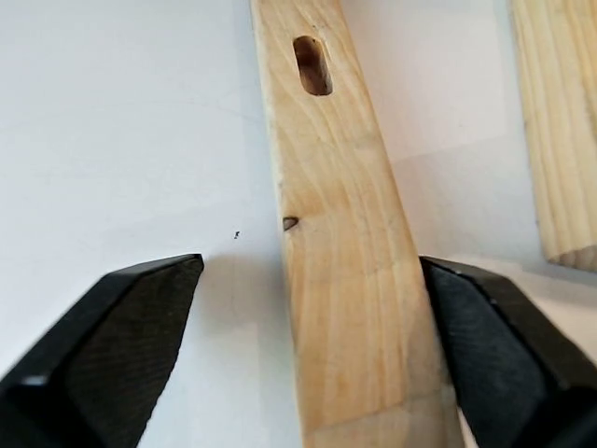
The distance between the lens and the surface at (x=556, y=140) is 4 in.
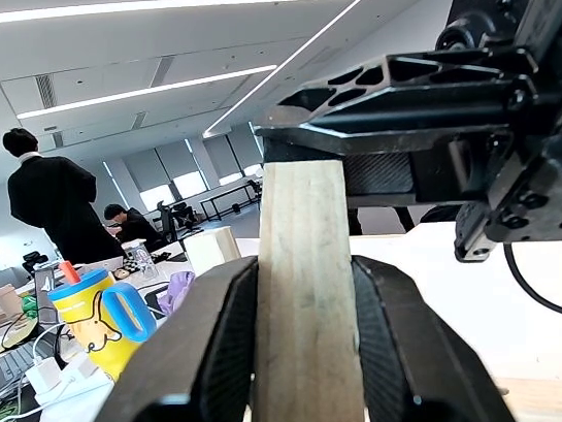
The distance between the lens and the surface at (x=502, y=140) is 4 in.
